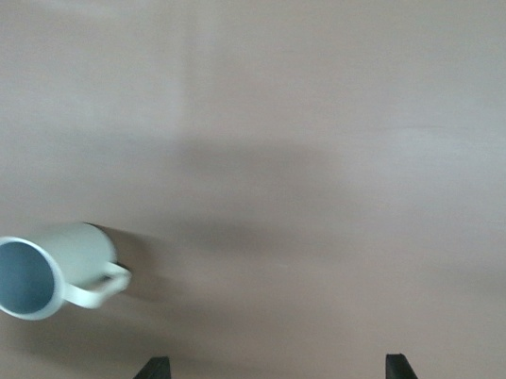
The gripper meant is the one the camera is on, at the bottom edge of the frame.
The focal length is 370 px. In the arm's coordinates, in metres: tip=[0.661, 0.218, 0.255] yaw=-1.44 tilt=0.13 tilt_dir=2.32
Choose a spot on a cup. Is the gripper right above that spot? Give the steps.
Cup: pixel (30, 268)
Where the gripper would land: (316, 236)
Gap right in the picture ~ -0.298 m
Gap up in the picture ~ -0.021 m
Picture right, in the arm's axes = (cos(yaw), sin(yaw)) = (cos(-1.44), sin(-1.44)) = (0.130, -0.991)
Picture up, in the arm's axes = (-sin(yaw), cos(yaw)) = (0.991, 0.130)
Move = gap right * picture right + gap up * picture up = -0.298 * (0.130, -0.991) + (-0.021) * (0.991, 0.130) = (-0.060, 0.293) m
New position = tip + move = (0.661, 0.218) + (-0.060, 0.293) = (0.601, 0.511) m
Distance to move = sqrt((-0.060)**2 + 0.293**2) = 0.299 m
Lined up (within 0.02 m)? 0.299 >= 0.02, so no
